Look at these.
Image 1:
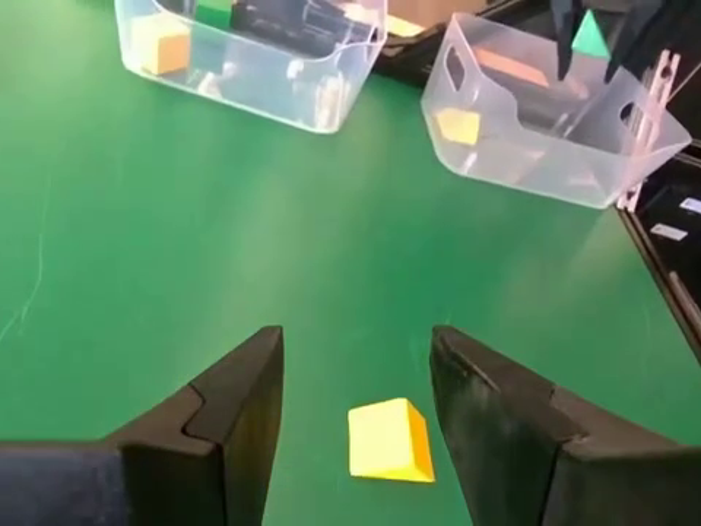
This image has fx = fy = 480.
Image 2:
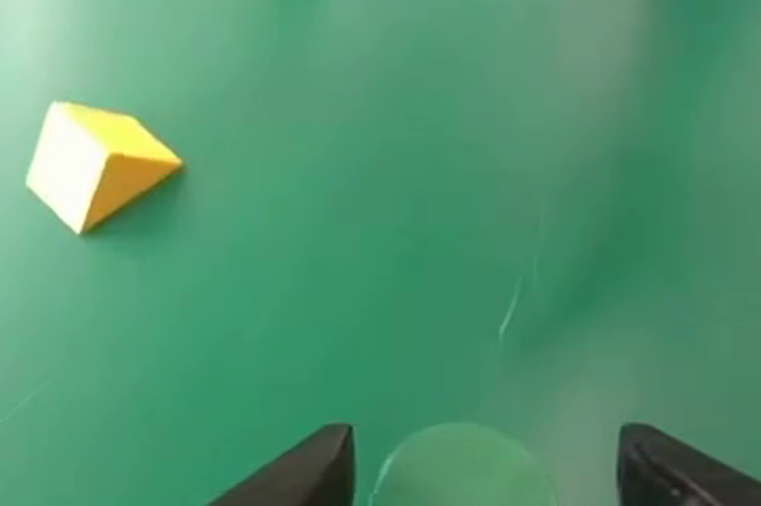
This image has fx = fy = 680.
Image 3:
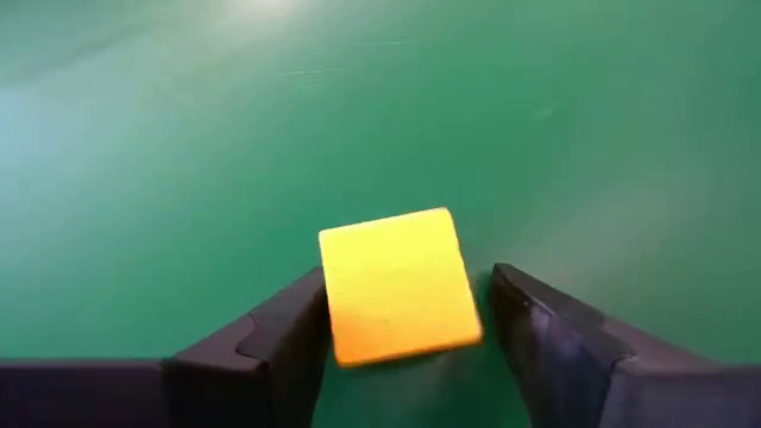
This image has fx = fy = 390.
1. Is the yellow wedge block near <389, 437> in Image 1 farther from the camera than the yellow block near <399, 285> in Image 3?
Yep.
